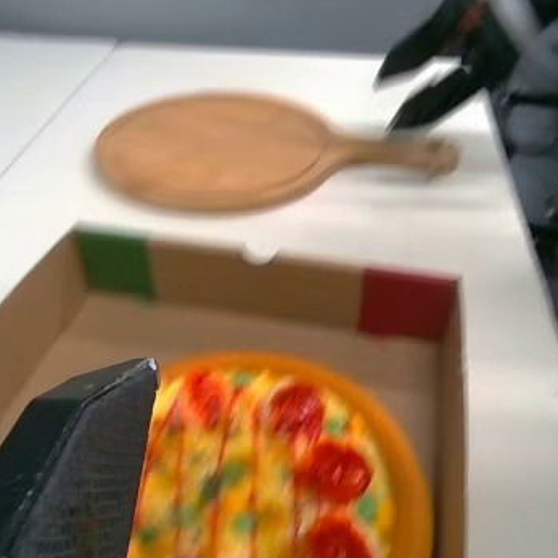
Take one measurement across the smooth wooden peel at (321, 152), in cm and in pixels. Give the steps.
Physical size ≈ 28.2 cm
Edge pixels: (95, 152), (457, 152)
Apparent size = 457 - 95 = 362 px
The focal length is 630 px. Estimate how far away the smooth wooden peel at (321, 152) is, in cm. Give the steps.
Depth = focal length * physical size / apparent size = 630 * 28.2 / 362 = 49.1 cm
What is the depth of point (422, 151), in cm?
50.2
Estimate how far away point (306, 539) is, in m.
0.247
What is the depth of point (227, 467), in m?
0.273
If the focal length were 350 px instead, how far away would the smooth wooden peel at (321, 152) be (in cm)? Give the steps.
Depth = focal length * physical size / apparent size = 350 * 28.2 / 362 = 27.3 cm
